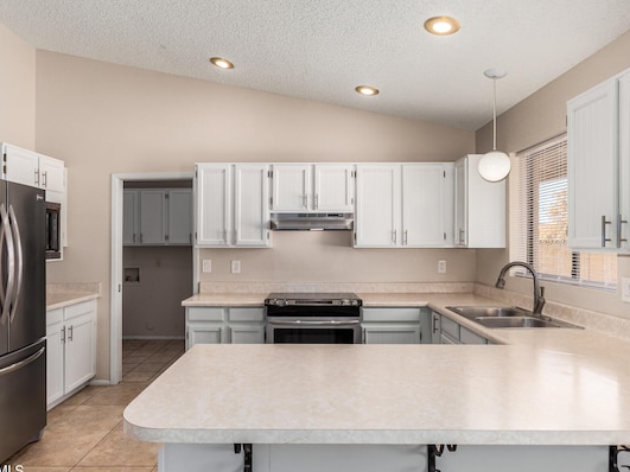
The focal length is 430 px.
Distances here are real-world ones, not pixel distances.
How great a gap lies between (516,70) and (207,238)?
8.94ft

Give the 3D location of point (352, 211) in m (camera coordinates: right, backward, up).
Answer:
(0.34, -3.78, 0.21)

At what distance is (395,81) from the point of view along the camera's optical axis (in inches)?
128

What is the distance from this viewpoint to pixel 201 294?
4.05 metres

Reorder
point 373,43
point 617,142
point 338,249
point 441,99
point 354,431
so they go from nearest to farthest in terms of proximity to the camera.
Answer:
1. point 354,431
2. point 617,142
3. point 373,43
4. point 441,99
5. point 338,249

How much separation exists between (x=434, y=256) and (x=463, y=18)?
2377 millimetres

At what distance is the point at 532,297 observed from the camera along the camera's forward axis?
3054 mm

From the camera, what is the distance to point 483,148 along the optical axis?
3.93 meters

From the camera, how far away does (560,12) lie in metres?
2.03

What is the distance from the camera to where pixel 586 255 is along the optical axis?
102 inches

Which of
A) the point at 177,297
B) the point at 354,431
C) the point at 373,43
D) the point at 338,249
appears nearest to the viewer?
the point at 354,431

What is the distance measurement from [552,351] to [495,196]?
1.84 m

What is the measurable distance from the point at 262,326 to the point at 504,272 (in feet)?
6.29

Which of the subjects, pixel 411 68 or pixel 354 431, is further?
pixel 411 68

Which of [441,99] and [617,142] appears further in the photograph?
[441,99]

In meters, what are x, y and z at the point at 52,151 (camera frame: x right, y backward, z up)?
(-2.52, -4.14, 0.81)

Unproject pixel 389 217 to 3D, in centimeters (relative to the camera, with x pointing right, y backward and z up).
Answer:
(67, -381, 16)

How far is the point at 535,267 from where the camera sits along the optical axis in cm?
319

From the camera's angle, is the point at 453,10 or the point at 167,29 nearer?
the point at 453,10

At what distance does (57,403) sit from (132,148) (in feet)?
7.69

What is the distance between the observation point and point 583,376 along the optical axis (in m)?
1.53

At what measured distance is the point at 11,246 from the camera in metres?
2.50

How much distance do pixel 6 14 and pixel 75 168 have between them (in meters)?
1.32
